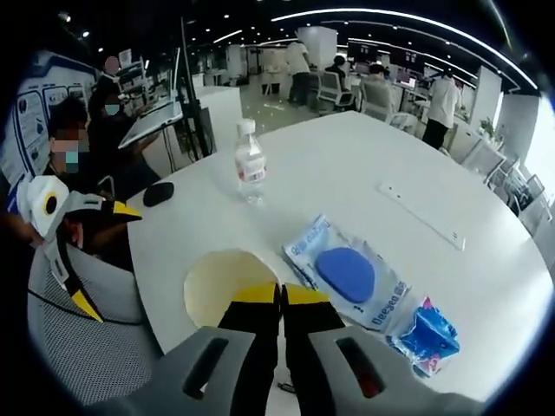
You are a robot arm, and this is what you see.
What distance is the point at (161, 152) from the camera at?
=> about 1.47 m
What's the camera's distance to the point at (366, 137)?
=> about 0.65 m
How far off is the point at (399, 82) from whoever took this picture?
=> about 2.01 m
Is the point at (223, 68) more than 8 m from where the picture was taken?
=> no
